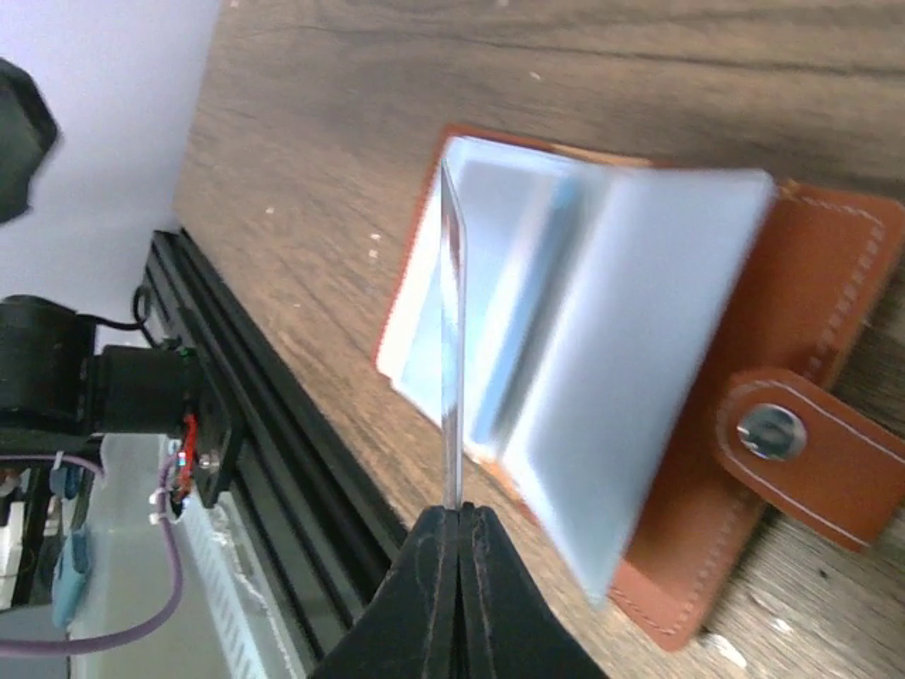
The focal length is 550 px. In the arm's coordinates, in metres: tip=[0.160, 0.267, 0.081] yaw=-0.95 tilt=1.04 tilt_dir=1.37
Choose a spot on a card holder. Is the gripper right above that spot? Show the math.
Card holder: at (827, 246)
Going straight down, the gripper lands at: (597, 526)
Gap right in the picture: about 0.049 m
Gap up in the picture: about 0.053 m
Picture right, in the arm's axes = (cos(yaw), sin(yaw)) = (cos(-0.95), sin(-0.95)) = (0.582, -0.813)
Picture up, in the arm's axes = (-sin(yaw), cos(yaw)) = (0.813, 0.582)
Move = gap right * picture right + gap up * picture up = 0.049 * (0.582, -0.813) + 0.053 * (0.813, 0.582) = (0.072, -0.009) m
Goal = tip + move = (0.160, 0.267) + (0.072, -0.009) = (0.232, 0.258) m
Distance to move = sqrt(0.072^2 + (-0.009)^2) = 0.073 m
Lined up (within 0.02 m)? 0.073 >= 0.02, so no
